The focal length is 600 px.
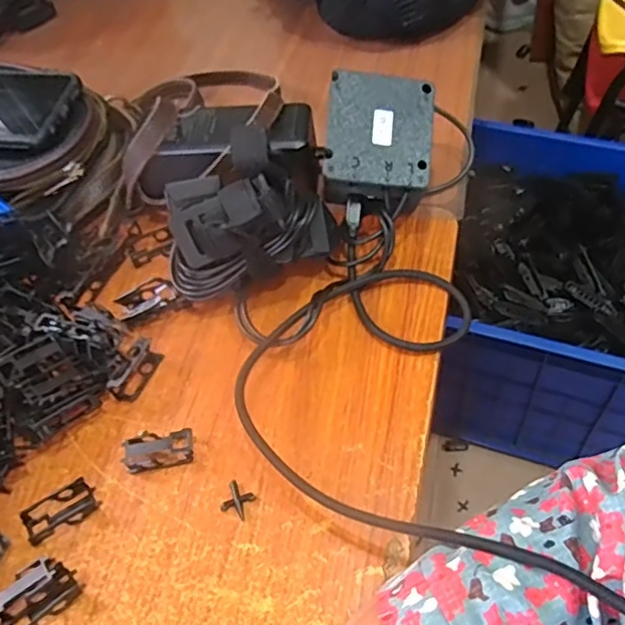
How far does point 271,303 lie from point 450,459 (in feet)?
2.082

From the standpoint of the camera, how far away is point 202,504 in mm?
334

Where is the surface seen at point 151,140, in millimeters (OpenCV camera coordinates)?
(-112, -119, 452)

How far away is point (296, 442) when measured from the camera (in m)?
0.350

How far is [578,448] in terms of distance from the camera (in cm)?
86.9

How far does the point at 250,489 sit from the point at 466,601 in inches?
5.74

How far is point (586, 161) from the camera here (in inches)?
37.35

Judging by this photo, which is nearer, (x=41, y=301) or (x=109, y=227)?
(x=41, y=301)

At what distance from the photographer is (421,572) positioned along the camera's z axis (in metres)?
0.249

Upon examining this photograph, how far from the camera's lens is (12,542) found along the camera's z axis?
0.337m

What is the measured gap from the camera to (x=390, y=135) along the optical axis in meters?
0.416

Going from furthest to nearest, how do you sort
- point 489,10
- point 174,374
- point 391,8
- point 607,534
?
point 489,10 > point 391,8 > point 174,374 > point 607,534

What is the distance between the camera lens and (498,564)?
9.39 inches

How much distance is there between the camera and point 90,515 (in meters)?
0.341

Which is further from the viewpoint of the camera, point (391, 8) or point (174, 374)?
point (391, 8)

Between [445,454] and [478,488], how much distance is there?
0.076 m

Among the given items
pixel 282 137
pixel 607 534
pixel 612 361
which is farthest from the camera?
pixel 612 361

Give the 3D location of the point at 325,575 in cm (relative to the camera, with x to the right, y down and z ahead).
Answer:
(0.6, 13.7, 29.9)

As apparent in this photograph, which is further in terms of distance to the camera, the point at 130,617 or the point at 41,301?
the point at 41,301

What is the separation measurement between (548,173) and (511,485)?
0.509m

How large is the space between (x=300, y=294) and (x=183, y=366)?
92 millimetres

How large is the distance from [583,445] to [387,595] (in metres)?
0.723

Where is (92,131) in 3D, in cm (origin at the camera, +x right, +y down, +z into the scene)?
(-16.7, -13.7, 50.1)
